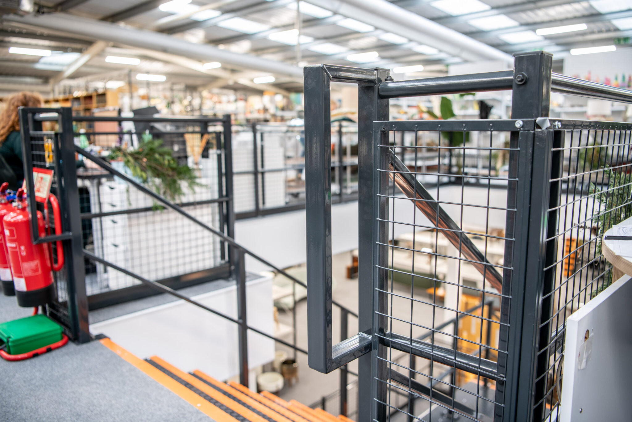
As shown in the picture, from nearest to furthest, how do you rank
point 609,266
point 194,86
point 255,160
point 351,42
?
point 609,266 → point 255,160 → point 351,42 → point 194,86

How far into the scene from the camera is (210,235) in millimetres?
3893

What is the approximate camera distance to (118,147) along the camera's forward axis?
3320 millimetres

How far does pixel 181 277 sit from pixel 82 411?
173 cm

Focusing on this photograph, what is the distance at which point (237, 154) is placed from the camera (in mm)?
4953

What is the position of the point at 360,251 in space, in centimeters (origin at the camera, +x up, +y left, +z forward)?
(-10, -11, 110)

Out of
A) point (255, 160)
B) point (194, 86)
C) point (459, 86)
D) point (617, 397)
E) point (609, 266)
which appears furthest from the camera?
point (194, 86)

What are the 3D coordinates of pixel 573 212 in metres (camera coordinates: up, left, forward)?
(0.00, -0.61, 1.07)

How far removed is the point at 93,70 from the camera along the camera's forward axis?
46.5 feet

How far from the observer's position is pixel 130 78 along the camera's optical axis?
8875mm

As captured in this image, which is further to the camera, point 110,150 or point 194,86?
point 194,86

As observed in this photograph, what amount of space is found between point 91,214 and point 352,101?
7610 millimetres

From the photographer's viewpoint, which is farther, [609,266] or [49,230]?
[49,230]

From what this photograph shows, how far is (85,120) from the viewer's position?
279cm

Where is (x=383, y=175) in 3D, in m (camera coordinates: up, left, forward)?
(0.08, -0.16, 1.05)

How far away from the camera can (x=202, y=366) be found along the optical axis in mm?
3445

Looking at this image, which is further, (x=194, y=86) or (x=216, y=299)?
(x=194, y=86)

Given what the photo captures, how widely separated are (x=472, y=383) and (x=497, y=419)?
1333 mm

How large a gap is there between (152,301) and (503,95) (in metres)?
9.53

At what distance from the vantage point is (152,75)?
581 inches

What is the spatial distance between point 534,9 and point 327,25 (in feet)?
14.1

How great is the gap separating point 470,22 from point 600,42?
4399mm

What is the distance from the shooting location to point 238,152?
496cm
